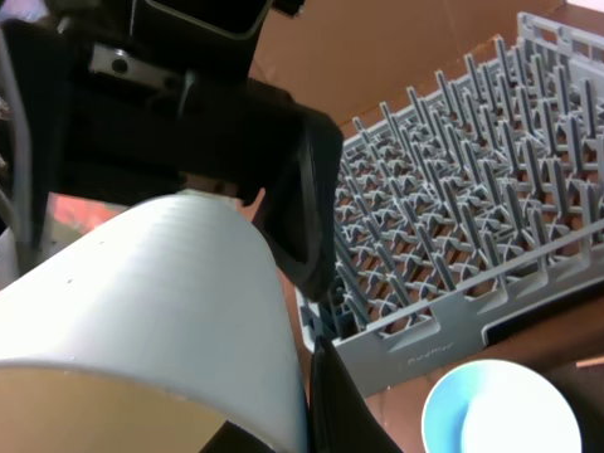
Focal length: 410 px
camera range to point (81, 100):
15cm.
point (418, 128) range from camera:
78cm.
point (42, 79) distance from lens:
12cm.
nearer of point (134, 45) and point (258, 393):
Point (258, 393).
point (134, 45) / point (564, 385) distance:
44cm.
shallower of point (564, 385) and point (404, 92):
Point (564, 385).
